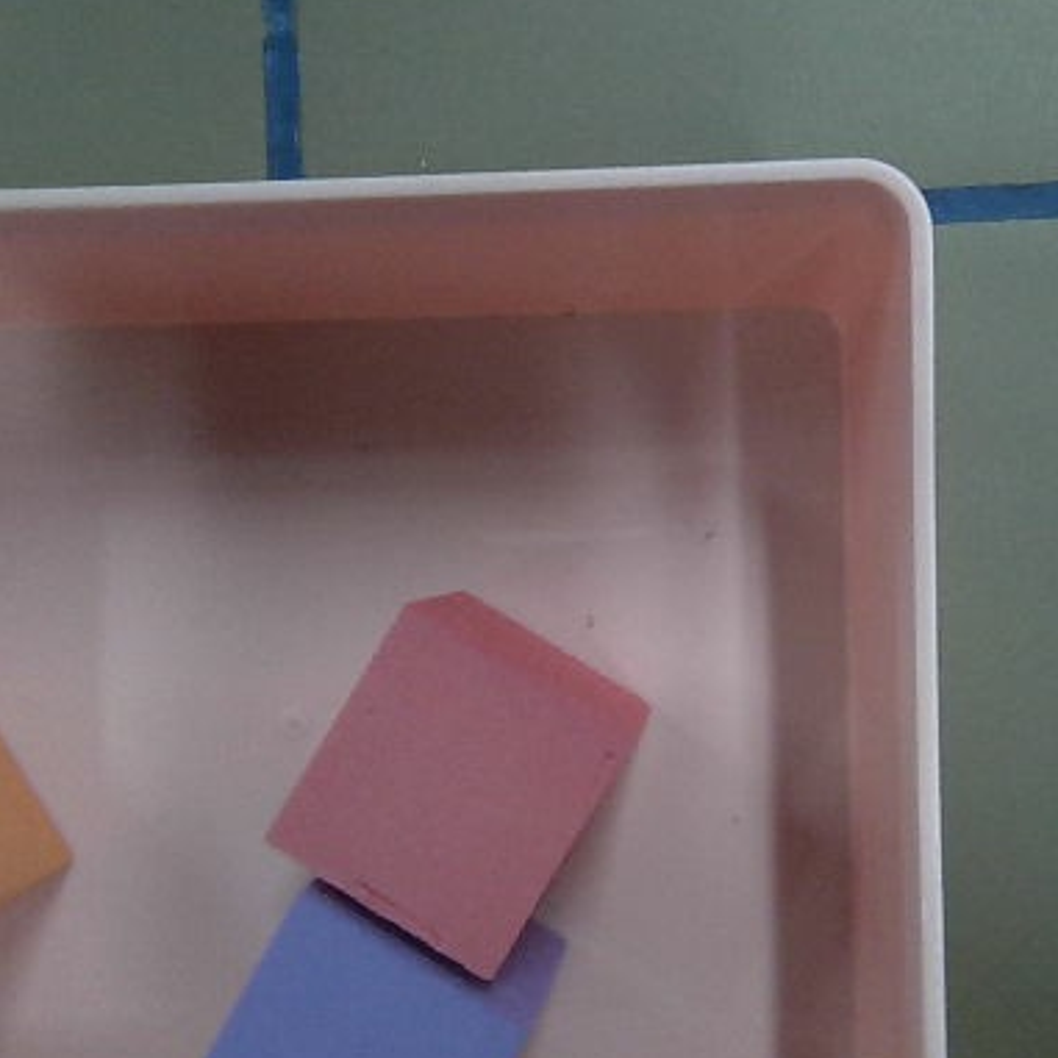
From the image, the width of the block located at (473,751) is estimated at sixty millimetres.
